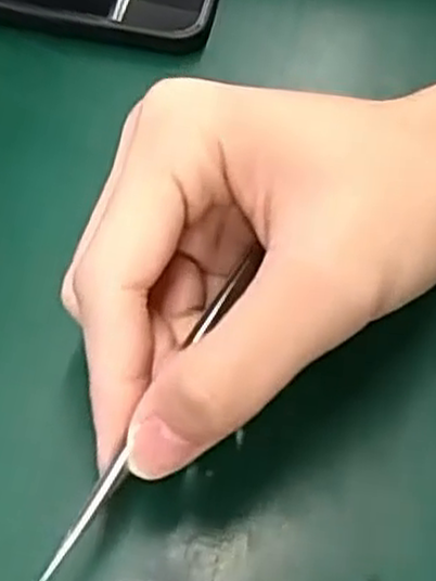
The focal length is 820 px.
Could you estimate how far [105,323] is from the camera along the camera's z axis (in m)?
0.205

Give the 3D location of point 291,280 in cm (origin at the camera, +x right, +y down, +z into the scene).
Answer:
(1.7, -0.3, 19.1)

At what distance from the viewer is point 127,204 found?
200 millimetres

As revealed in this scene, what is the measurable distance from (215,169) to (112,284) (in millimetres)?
38

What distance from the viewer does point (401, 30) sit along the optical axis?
404 millimetres

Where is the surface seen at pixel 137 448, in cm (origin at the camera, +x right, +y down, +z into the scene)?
(-1.9, 3.7, 20.8)

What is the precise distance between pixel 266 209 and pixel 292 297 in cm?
2.8

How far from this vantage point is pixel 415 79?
0.427 metres

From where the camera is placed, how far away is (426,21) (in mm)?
399

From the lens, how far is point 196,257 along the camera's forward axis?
24.3 centimetres

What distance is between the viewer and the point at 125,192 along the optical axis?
0.201 meters

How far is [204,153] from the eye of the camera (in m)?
0.200

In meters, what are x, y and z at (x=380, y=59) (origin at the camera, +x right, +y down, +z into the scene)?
(0.086, -0.123, 0.418)

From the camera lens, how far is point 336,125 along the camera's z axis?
219 mm
